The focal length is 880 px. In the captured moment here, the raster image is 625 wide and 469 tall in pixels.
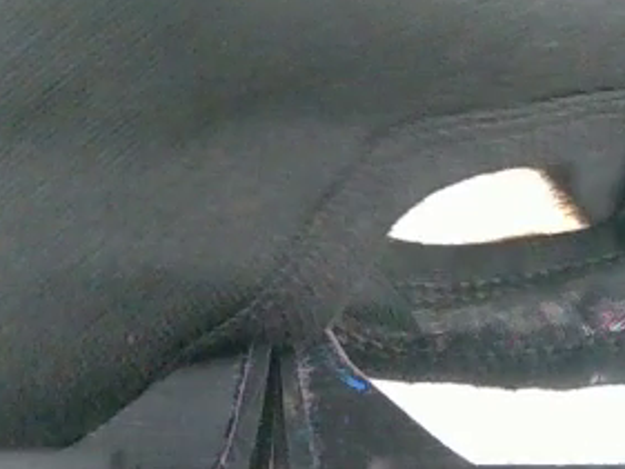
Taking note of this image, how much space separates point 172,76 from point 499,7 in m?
0.04

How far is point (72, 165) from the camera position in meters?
0.10

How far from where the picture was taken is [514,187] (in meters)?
0.18

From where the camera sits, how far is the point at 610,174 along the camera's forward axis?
16.8 cm

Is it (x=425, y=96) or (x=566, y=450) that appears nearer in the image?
(x=425, y=96)

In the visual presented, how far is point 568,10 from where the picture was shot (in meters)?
0.11

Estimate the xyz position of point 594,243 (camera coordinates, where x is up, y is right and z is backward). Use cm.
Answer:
(-0.2, 5.5, -17.1)

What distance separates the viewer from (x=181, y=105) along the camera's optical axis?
9.8 centimetres

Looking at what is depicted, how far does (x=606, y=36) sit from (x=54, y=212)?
7.0 centimetres

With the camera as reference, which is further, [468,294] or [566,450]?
[566,450]

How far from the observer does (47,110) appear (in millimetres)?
97

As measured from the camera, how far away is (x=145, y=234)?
0.10m

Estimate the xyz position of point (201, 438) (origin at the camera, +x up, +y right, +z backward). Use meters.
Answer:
(-0.019, -0.011, -0.083)

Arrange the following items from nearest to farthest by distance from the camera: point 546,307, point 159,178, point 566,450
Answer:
point 159,178 → point 546,307 → point 566,450

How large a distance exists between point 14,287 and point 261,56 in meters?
0.04

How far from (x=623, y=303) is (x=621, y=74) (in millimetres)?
63

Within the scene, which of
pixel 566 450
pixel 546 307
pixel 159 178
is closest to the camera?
pixel 159 178

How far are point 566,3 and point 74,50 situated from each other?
59 mm

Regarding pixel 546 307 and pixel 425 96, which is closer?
pixel 425 96

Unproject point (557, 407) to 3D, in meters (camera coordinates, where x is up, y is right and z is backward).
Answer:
(-0.039, 0.055, -0.199)

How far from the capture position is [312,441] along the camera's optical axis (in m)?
0.08

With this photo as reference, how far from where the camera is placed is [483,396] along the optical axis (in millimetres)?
196

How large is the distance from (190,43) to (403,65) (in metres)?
0.03
